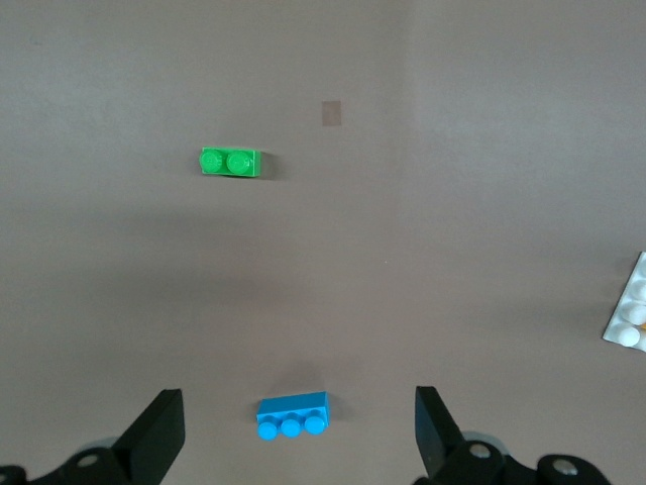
Operator: depth of the point at (x=553, y=37)
Report lengths in cm.
Robot: 46 centimetres
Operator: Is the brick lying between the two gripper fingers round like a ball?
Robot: No, it's a rectangular block with studs.
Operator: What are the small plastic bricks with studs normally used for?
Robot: Building things in play
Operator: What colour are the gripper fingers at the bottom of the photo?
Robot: Black
Operator: what depth is the point at (x=448, y=96) at
Report lengths in cm.
Robot: 48 centimetres
Operator: Depth reading at the blue brick at pixel (x=293, y=415)? Report lengths in cm.
Robot: 52 centimetres
Operator: Please tell me the depth of the point at (x=451, y=298) as seen from the camera. Report lengths in cm.
Robot: 53 centimetres
